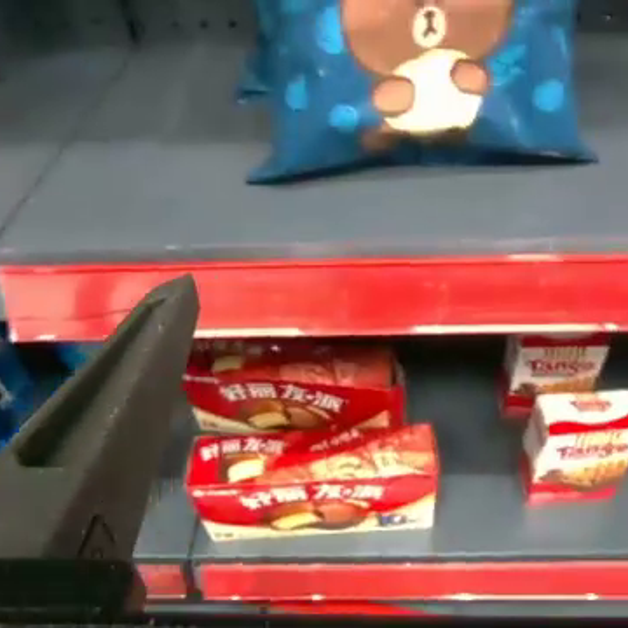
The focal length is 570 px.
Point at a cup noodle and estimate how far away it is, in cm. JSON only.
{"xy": [299, 482], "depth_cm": 53.5}
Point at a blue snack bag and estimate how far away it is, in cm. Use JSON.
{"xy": [419, 81], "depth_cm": 29.3}
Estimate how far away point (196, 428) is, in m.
0.678
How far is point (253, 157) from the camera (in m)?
0.356
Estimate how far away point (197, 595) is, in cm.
61.0
